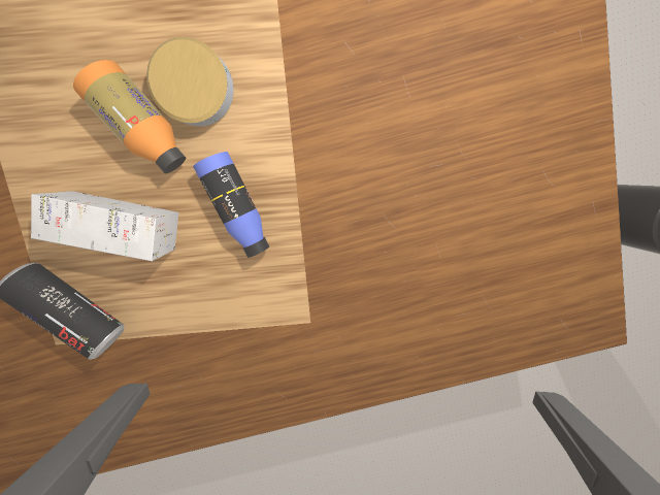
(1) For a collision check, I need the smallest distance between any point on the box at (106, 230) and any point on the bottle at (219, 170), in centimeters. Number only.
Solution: 5
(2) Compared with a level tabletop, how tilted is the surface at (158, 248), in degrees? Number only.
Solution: 89
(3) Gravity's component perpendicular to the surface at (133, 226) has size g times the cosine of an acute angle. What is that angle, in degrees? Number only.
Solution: 0
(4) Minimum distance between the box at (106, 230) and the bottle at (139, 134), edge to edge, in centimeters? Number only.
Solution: 5
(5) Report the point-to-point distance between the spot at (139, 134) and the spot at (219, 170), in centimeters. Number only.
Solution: 9
